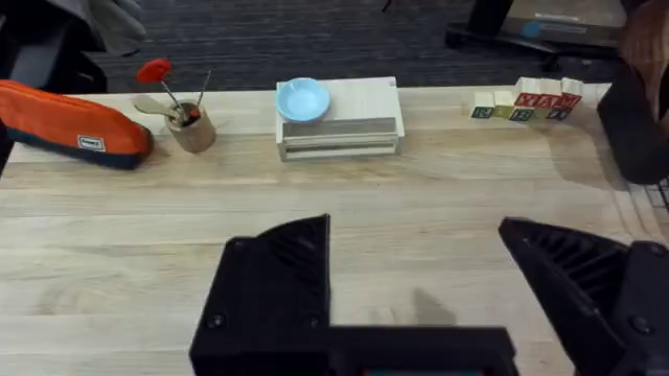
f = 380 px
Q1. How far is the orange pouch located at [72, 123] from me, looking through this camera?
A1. About 53.9 centimetres from the camera.

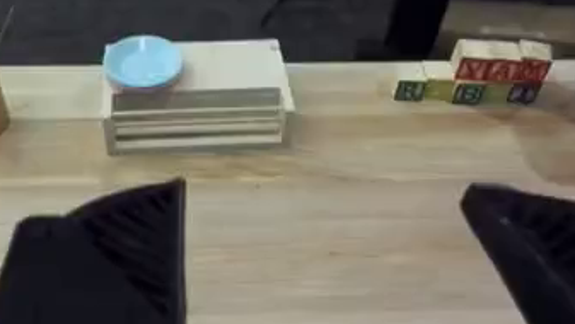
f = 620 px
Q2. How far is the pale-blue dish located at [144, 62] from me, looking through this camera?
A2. About 60.6 centimetres from the camera.

